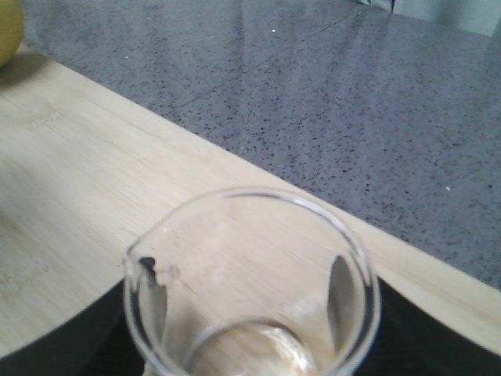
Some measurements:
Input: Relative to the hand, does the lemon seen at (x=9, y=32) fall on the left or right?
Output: left
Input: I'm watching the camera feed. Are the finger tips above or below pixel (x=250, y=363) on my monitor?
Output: above
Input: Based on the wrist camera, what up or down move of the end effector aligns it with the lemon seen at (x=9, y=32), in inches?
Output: up 2.8
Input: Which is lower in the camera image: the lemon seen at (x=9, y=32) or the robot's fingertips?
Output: the robot's fingertips
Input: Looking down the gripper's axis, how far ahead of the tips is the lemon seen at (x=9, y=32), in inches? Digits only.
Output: 6.6
